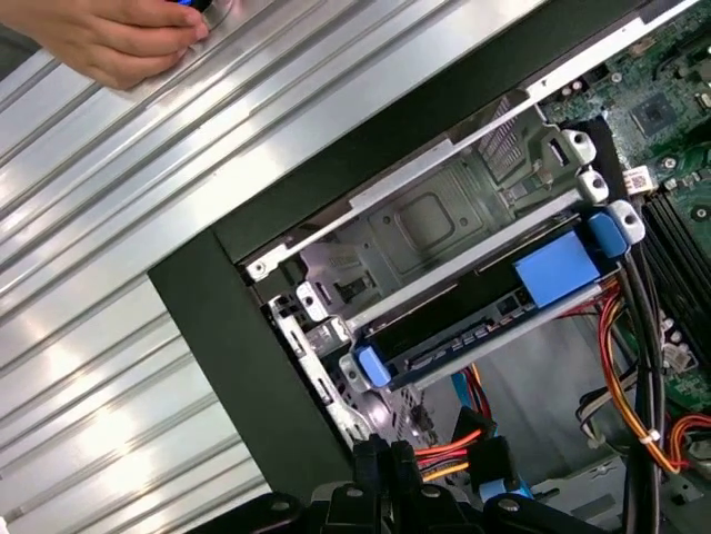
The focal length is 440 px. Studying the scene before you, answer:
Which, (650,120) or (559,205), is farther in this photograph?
(650,120)

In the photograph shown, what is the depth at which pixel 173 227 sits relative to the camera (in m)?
0.369

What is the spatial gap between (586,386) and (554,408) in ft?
0.092

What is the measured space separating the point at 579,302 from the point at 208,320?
15.3cm

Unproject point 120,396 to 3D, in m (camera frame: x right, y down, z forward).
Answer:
(-0.208, 0.110, 0.386)

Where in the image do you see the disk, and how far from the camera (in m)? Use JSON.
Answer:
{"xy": [488, 317], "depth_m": 0.181}

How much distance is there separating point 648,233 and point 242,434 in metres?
0.281

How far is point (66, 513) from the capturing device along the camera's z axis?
0.402m

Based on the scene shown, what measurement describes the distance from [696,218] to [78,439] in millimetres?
526

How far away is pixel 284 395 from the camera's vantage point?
17.7 centimetres

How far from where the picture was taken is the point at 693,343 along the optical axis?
290 mm

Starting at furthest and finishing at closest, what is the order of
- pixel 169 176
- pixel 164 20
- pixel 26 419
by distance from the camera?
1. pixel 26 419
2. pixel 169 176
3. pixel 164 20

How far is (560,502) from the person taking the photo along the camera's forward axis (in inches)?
10.75

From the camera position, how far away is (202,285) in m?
0.179

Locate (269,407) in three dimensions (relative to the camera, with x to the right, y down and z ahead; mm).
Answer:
(-35, 55, 178)

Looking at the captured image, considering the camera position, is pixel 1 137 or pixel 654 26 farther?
pixel 1 137

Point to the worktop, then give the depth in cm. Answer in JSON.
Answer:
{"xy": [100, 223], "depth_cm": 37.9}

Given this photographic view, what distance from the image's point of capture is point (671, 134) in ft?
0.945

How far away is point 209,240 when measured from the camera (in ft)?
0.580
